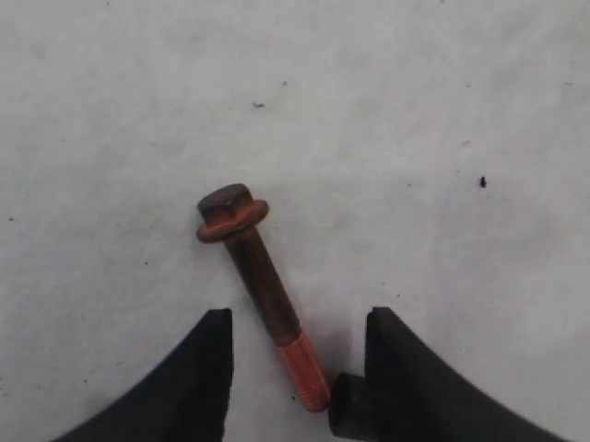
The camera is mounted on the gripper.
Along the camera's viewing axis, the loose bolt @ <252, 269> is 0.122 meters out.
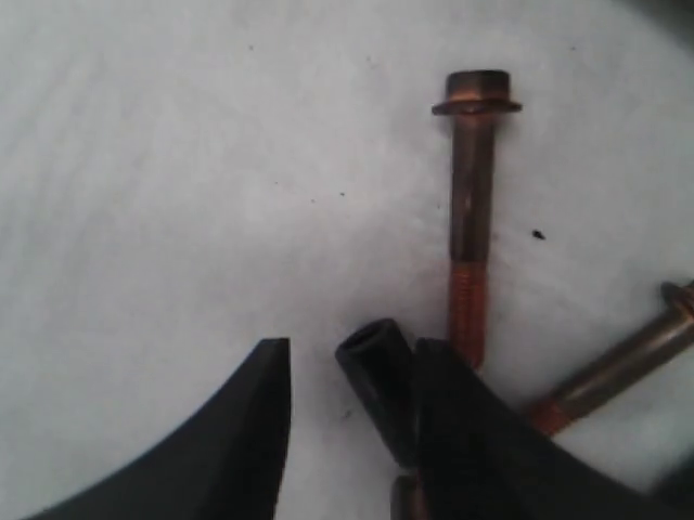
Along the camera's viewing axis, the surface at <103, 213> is 0.154 meters out.
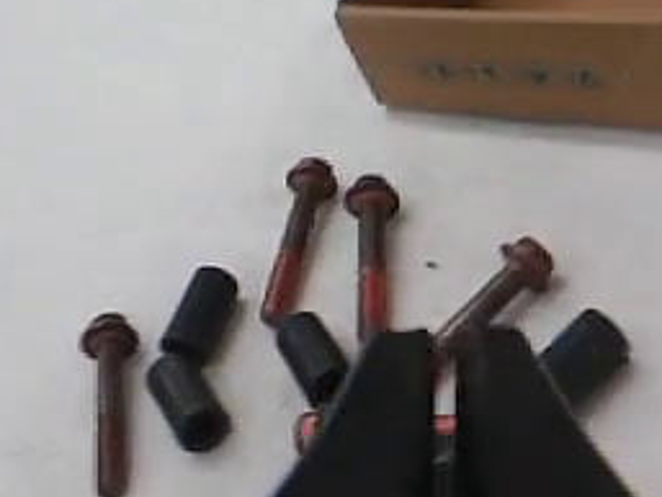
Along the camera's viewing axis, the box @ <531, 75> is 0.447 meters out.
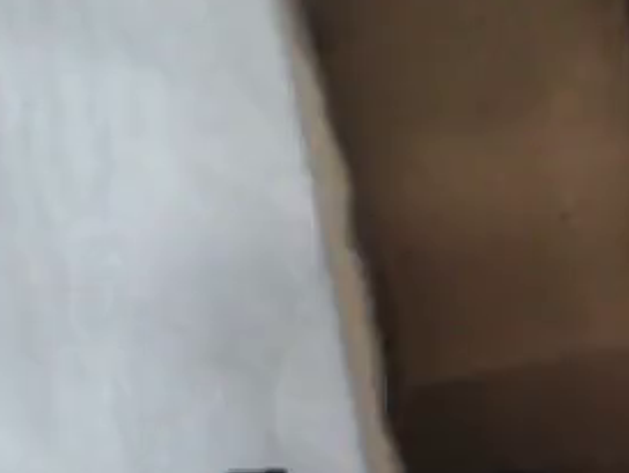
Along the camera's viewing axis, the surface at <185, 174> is 0.280 meters out.
